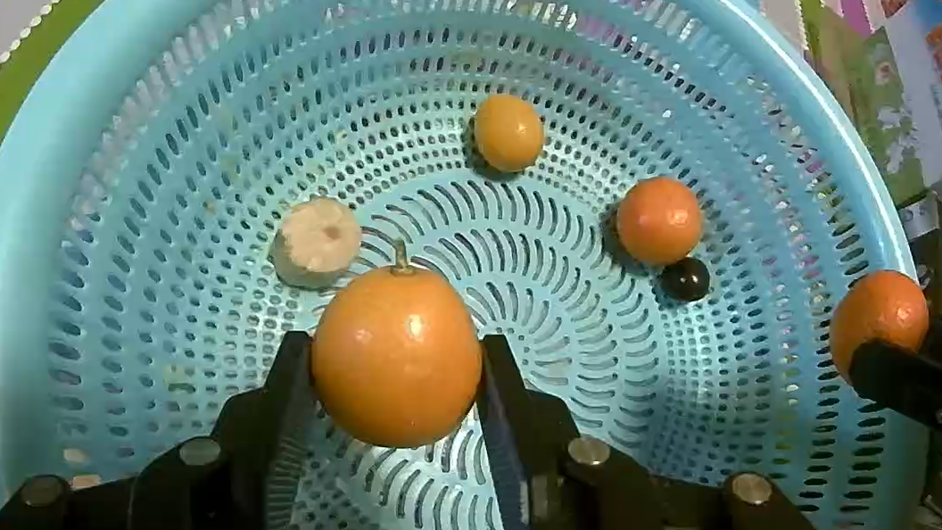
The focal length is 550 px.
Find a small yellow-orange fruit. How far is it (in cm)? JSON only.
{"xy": [508, 130], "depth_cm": 25.1}
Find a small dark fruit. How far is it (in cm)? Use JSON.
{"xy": [684, 277], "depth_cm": 25.0}
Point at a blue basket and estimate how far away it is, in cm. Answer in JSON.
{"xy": [67, 116], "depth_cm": 12.5}
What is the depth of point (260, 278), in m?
0.22
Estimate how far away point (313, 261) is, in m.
0.21
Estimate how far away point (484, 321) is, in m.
0.24
